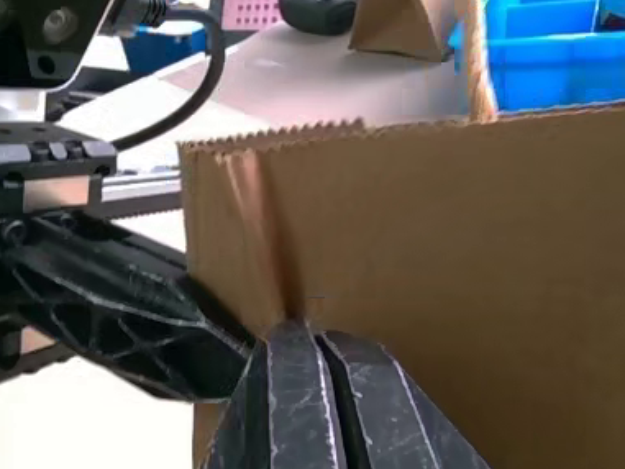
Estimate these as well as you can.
* **pixel (428, 338) camera depth:** 9.7 centimeters
* **pixel (533, 145) observed depth:** 8.8 centimeters
* **depth to pixel (447, 217):** 9.4 centimeters
* **sensor-to-pixel (373, 405) distance:** 7.1 centimeters
* **nearer item, pixel (611, 355) vs pixel (187, 328):** pixel (611, 355)
